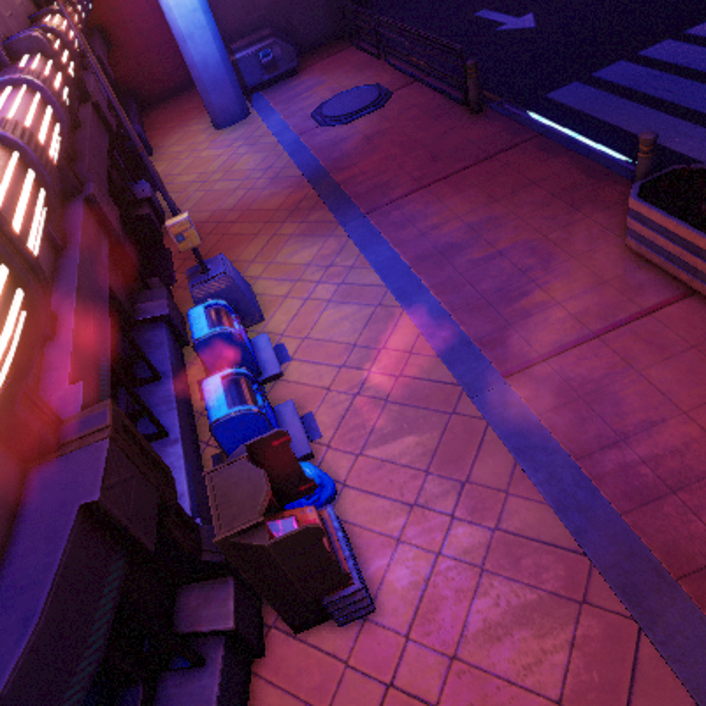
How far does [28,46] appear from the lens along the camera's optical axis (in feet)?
20.9

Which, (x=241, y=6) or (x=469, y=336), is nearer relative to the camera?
(x=469, y=336)

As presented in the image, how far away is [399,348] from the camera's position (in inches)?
318

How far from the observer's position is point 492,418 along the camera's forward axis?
6.83 meters

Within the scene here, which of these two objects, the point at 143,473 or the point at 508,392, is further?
the point at 508,392

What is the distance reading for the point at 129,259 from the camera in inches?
364

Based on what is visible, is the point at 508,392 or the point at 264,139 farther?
the point at 264,139

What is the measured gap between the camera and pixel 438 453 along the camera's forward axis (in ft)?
21.9

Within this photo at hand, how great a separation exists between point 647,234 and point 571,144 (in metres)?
3.63

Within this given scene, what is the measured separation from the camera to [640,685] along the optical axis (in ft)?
15.4

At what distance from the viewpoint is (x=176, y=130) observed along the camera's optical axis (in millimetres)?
17788

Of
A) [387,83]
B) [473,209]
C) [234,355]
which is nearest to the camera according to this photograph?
[234,355]

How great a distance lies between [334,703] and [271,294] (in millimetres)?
6543

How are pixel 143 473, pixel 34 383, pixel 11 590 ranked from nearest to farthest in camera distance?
pixel 11 590 → pixel 143 473 → pixel 34 383

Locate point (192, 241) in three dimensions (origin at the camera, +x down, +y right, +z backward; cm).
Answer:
(-170, -247, -837)

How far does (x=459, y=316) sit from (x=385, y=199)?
3893 millimetres

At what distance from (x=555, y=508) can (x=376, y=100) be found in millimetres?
11775

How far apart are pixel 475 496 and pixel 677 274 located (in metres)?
3.97

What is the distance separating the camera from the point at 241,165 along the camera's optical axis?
46.8ft

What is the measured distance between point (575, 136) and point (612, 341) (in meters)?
5.40

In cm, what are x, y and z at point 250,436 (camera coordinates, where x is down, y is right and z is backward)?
(100, -125, -660)

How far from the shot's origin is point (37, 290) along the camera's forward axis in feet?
10.3

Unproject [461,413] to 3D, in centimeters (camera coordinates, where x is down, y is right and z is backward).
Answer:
(74, 128, -701)
